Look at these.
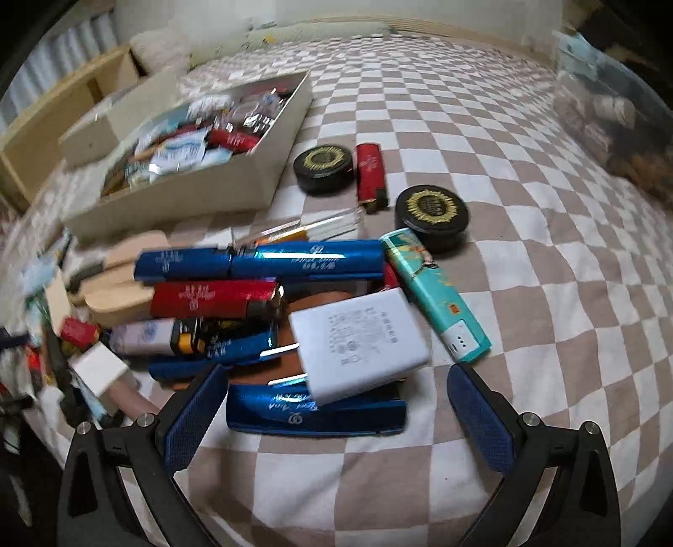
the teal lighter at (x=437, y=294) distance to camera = 121 millimeters
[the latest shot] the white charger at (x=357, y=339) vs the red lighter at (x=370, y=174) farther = the red lighter
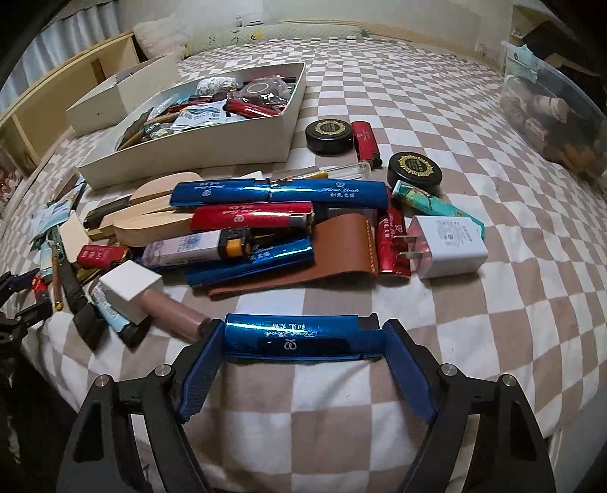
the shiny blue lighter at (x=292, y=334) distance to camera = 105 millimeters
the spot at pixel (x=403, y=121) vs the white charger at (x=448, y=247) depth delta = 130 millimeters
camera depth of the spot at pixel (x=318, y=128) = 208 millimeters
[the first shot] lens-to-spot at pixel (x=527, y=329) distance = 113 millimeters
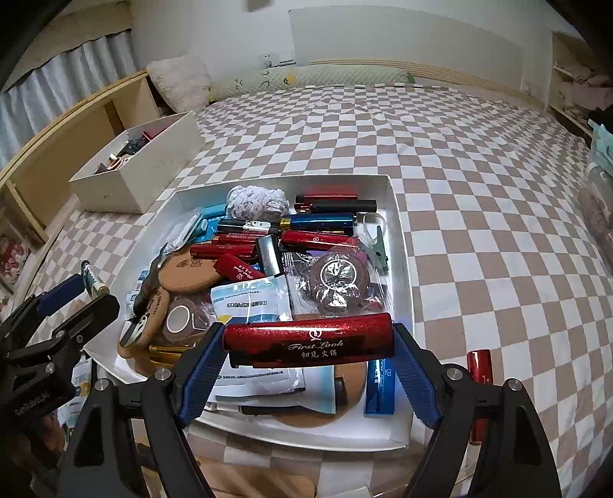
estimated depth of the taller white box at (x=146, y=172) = 363 millimeters
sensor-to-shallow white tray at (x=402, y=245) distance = 188 millimeters
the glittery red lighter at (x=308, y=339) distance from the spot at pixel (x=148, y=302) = 209 millimeters
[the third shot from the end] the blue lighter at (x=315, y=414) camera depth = 99 millimeters
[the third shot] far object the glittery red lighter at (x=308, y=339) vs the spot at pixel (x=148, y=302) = the spot at pixel (x=148, y=302)
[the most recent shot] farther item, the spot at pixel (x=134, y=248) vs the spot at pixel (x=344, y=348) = the spot at pixel (x=134, y=248)
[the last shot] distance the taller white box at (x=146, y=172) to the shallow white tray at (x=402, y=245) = 468 millimeters
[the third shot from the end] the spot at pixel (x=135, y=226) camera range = 199 millimeters
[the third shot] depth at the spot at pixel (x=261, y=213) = 276 millimeters
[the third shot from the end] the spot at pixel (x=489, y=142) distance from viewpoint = 217 millimeters
